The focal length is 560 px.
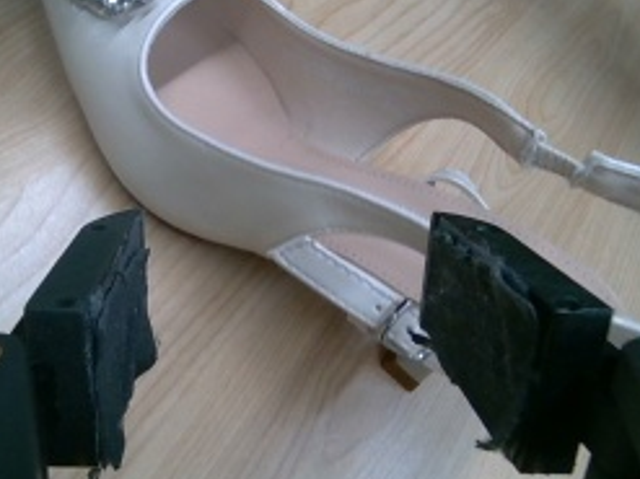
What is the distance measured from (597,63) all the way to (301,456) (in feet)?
1.034

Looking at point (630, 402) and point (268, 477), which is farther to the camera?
point (268, 477)

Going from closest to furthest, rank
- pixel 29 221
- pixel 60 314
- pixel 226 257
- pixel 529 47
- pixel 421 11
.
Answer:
pixel 60 314 < pixel 29 221 < pixel 226 257 < pixel 421 11 < pixel 529 47

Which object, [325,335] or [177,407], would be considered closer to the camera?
[177,407]

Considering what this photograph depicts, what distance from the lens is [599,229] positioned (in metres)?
0.310

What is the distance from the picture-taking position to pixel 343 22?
0.896 ft

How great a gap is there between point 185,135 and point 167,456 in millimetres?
94

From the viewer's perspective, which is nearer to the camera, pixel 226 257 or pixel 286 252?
pixel 286 252

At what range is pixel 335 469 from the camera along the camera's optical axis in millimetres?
187

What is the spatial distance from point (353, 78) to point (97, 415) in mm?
145

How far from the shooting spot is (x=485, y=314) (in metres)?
0.089

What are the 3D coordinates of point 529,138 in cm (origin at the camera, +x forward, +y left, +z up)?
(15.2, -5.2, 2.5)

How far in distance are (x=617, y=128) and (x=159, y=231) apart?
0.290m

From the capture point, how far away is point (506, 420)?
8.3 cm

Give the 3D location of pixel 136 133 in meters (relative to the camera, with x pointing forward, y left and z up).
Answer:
(0.162, 0.055, 0.032)

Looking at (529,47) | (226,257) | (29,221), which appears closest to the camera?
(29,221)

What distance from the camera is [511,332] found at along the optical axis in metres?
0.082

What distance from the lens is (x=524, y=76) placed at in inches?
12.99

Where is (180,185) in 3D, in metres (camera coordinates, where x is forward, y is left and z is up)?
(0.162, 0.042, 0.016)

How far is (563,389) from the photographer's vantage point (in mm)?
79

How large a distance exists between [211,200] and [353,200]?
45 mm

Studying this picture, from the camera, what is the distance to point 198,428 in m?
0.168

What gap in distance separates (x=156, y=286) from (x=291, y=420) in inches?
2.46
